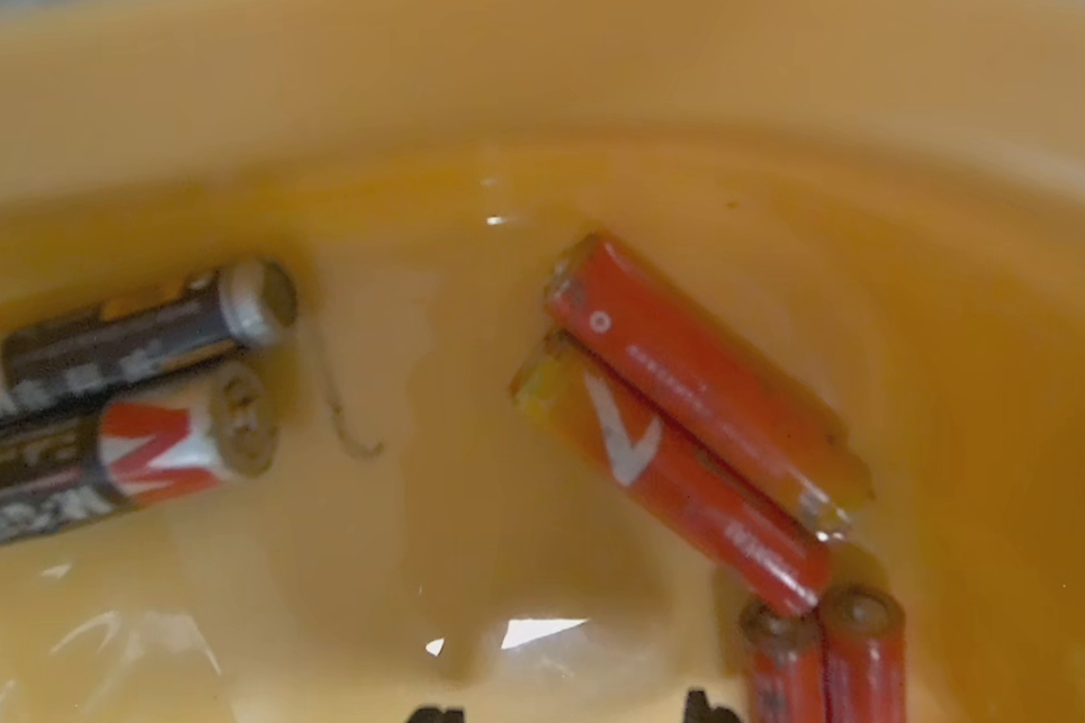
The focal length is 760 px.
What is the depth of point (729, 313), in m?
0.087
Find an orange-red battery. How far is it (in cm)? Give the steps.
Pixel: (573, 397)
Edges: (527, 361), (821, 592)
Apparent size = sqrt((821 - 527)^2 + (592 - 361)^2) = 374 px
Physical size ≈ 4.3 cm
Distance from the camera = focal length * physical size / apparent size = 760 * 4.3 / 374 = 8.7 cm
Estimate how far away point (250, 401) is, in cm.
8.8
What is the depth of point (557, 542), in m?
0.095
